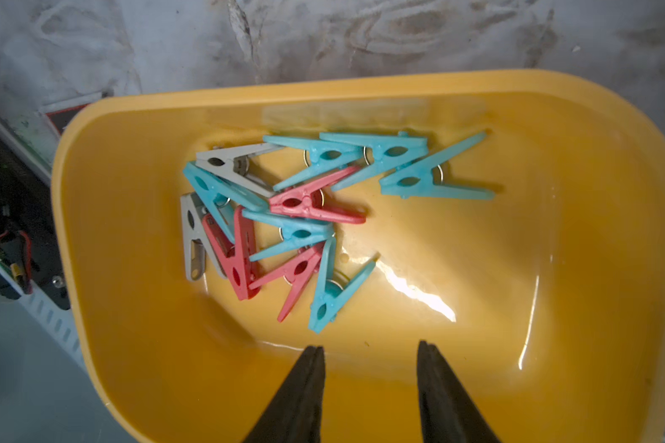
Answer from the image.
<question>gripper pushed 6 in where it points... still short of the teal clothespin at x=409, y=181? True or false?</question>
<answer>False.</answer>
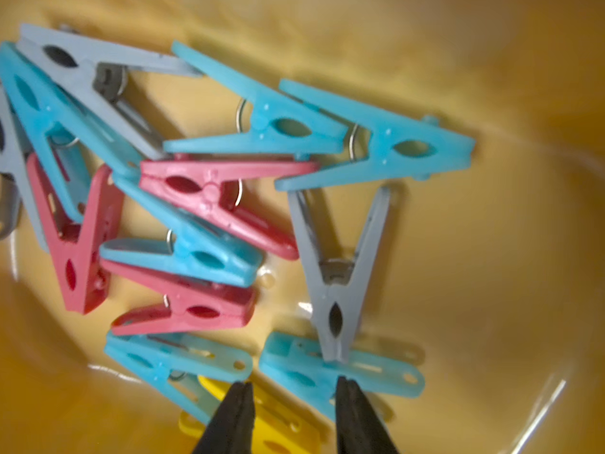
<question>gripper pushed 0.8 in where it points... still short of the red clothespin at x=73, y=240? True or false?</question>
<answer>True.</answer>
